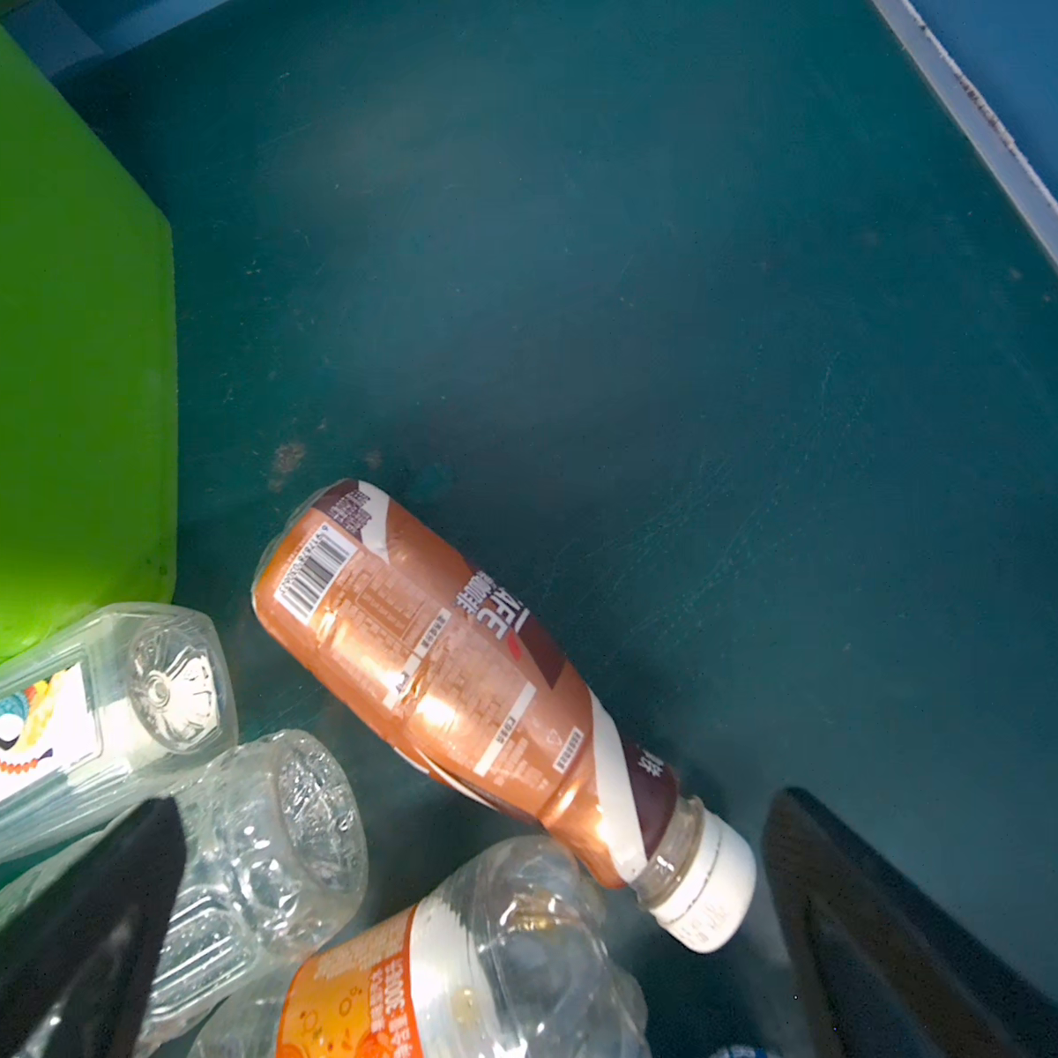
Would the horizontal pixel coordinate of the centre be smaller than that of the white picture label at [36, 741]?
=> No
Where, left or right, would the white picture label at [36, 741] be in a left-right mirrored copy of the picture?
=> Right
